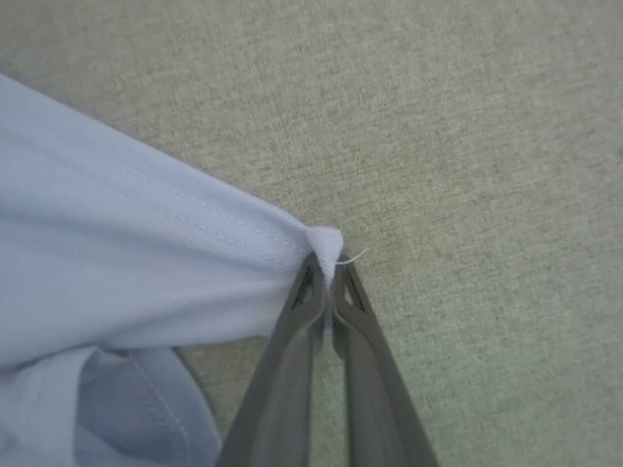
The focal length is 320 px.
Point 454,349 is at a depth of 10 cm.
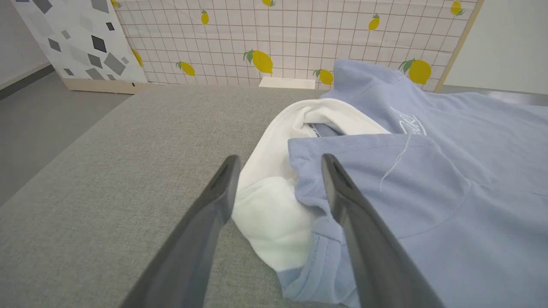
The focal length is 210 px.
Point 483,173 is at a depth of 20 cm.
